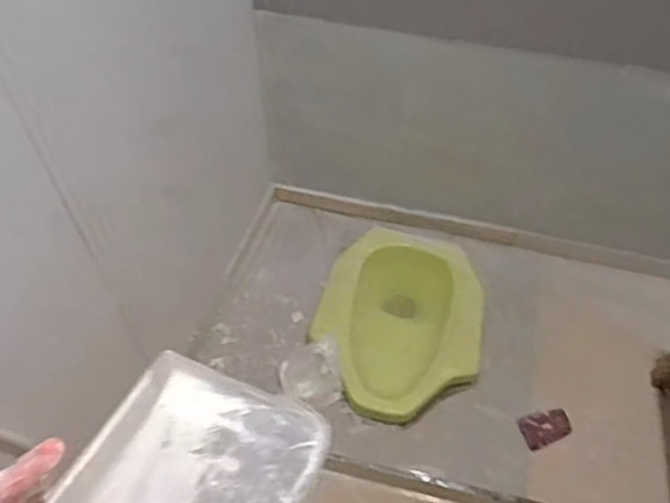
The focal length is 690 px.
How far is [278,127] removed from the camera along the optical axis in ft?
5.061

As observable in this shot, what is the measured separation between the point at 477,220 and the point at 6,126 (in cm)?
117.2

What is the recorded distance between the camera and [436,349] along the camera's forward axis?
150.1cm

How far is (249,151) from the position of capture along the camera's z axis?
1.549 m

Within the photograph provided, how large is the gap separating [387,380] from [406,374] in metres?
0.044

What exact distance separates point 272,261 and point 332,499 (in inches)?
21.76

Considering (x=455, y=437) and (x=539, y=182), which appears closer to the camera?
(x=455, y=437)

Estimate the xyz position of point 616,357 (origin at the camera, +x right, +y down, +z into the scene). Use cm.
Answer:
(60.9, 22.9, 151.5)

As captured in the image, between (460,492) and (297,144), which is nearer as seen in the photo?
(460,492)

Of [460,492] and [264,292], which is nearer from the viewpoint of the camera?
[460,492]

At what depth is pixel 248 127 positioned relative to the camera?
1.500 meters

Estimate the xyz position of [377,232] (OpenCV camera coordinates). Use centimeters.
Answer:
(10.0, -4.4, 163.6)

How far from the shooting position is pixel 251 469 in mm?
302

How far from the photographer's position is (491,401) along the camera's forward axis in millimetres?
1447

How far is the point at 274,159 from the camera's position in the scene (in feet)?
5.290

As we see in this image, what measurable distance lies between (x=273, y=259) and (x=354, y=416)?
1.393 feet

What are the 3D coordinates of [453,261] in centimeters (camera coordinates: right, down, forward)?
(26.9, 2.2, 157.6)

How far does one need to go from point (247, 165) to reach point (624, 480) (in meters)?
1.022

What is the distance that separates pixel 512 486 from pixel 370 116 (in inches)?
33.05

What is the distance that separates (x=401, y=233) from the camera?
5.351 ft

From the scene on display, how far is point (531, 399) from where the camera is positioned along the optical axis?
4.745 feet
